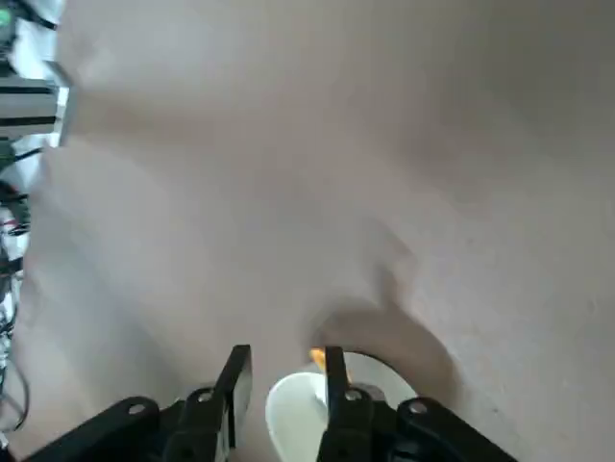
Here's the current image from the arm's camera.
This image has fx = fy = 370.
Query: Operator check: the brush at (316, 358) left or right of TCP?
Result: right
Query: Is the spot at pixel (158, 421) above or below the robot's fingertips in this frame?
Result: below
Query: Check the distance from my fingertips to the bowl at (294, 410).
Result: 6 inches
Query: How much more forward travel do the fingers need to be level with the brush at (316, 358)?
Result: 3 inches
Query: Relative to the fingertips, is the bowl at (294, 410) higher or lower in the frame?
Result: lower
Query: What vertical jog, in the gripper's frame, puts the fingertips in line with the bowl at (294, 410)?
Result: 4 inches down
